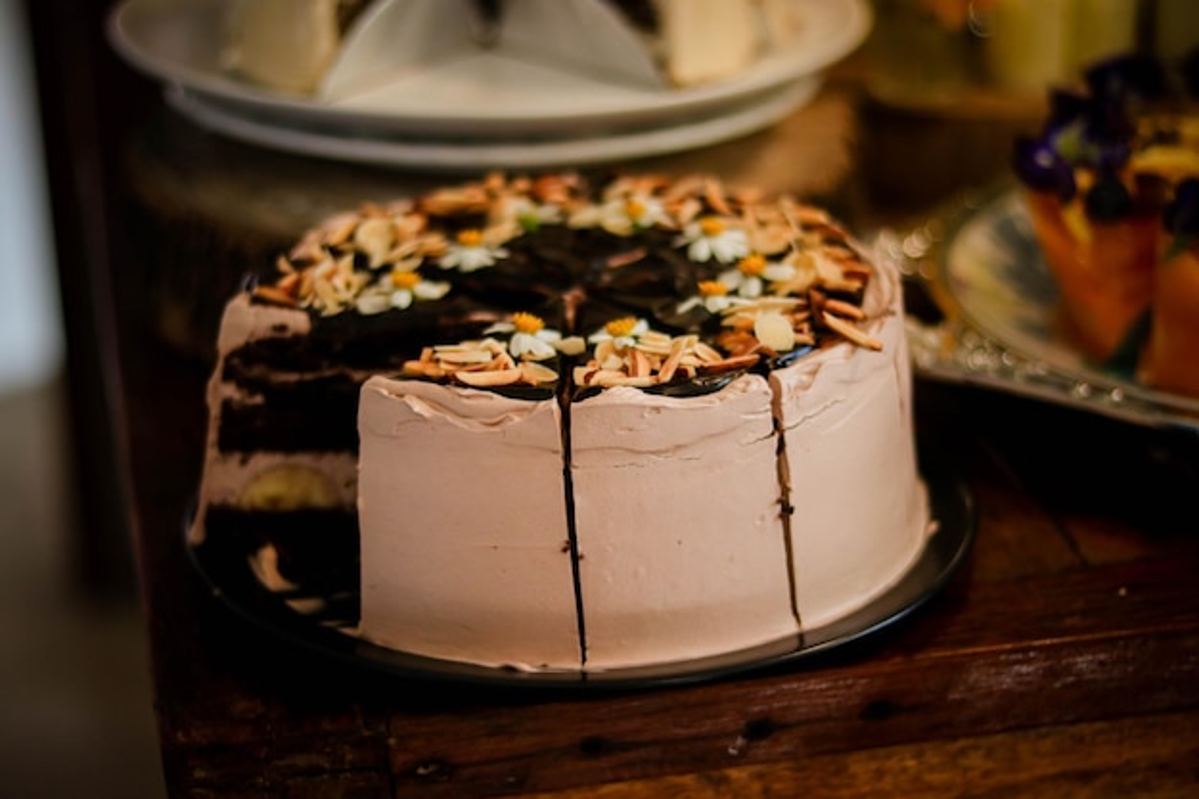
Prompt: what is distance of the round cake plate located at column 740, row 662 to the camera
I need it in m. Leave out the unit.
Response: 0.738

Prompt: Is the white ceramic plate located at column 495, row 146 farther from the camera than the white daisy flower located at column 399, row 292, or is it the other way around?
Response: white ceramic plate

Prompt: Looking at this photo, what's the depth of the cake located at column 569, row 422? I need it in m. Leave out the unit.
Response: 0.720

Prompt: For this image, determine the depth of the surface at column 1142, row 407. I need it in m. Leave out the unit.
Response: 0.837

